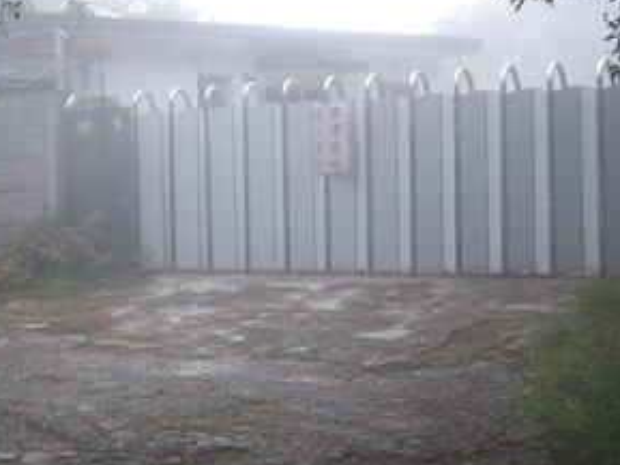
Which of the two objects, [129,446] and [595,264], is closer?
[129,446]

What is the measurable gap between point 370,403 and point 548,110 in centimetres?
409

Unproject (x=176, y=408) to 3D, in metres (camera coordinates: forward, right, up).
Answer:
(6.28, -0.78, -1.03)

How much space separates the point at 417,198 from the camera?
10449 millimetres

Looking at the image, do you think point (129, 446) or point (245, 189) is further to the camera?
point (245, 189)

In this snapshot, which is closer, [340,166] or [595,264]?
[595,264]

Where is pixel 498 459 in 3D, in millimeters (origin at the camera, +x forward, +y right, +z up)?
(5220, 907, -1091)

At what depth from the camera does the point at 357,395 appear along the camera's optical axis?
256 inches

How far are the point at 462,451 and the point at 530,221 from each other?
15.0 feet

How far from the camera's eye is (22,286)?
11769 mm

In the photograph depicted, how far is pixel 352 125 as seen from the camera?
10.9 m

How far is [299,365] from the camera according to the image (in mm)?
7467

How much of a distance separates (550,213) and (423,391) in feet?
11.1

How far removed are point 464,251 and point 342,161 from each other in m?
1.69

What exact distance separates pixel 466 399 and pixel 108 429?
206 cm

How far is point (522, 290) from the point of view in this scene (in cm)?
880

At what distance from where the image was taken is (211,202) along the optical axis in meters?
12.6

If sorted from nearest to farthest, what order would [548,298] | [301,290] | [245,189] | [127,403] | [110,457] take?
[110,457], [127,403], [548,298], [301,290], [245,189]

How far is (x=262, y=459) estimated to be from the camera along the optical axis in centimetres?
526

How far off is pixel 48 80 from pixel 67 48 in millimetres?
642

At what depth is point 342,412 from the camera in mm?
6101

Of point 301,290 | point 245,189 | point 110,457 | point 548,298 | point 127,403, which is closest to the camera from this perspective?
point 110,457

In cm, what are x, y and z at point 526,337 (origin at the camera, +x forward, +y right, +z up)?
(735, 147, -71)
